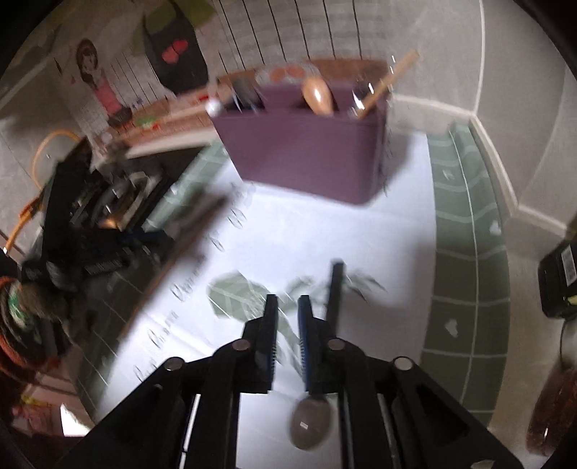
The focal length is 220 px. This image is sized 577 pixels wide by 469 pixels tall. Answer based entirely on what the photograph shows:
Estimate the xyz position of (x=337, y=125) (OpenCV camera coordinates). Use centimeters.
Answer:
(3.9, -9.6, 15.5)

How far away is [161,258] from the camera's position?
256 mm

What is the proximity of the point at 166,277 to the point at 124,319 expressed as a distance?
0.285 feet

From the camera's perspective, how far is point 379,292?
0.177 m

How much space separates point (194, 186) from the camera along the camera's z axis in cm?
31.6

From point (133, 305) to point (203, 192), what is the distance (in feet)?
0.614

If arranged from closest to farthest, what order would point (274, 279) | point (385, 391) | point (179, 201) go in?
1. point (385, 391)
2. point (274, 279)
3. point (179, 201)

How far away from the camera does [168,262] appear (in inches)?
9.83

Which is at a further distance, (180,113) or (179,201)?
(180,113)

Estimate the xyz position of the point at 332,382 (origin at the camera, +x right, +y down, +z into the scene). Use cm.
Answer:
(1.6, 4.9, 6.7)

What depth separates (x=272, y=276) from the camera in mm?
209

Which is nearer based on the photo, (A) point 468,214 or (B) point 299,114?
(B) point 299,114

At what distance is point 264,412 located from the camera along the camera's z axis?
0.142 meters

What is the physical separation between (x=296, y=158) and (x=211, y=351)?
20.3cm

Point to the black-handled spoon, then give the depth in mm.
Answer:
[333,295], 186 mm

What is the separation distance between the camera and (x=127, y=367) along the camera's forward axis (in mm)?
182

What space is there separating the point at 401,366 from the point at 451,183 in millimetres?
254

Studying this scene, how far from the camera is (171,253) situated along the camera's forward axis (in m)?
0.256
